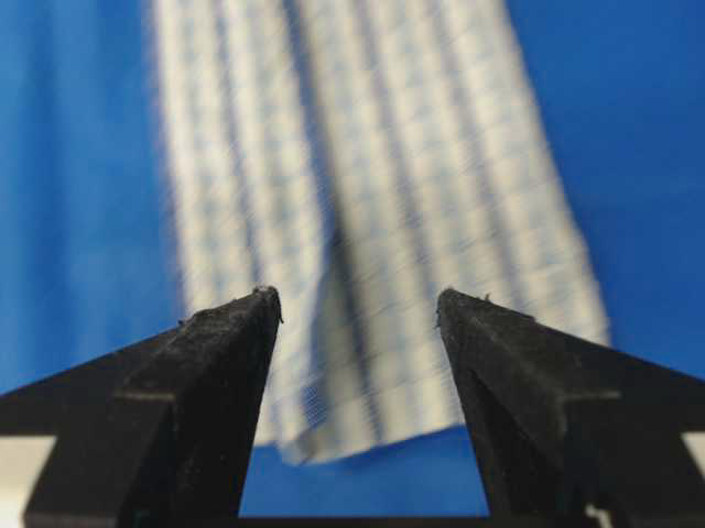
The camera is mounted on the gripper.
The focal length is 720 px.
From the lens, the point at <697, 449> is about 7 centimeters away.
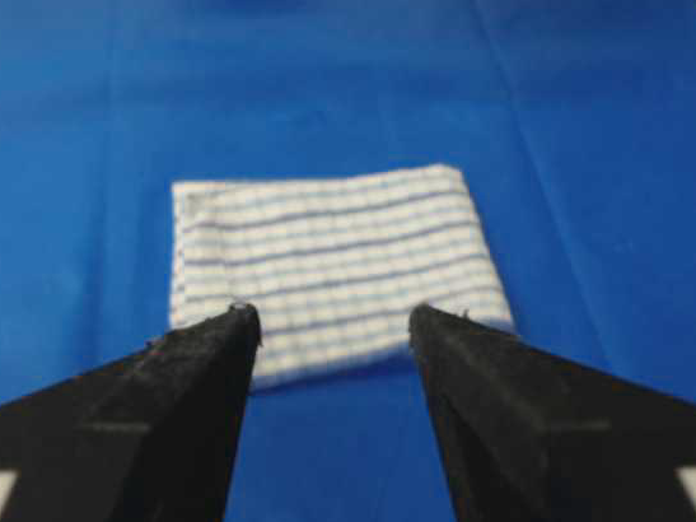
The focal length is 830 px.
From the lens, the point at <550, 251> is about 50 centimeters away.
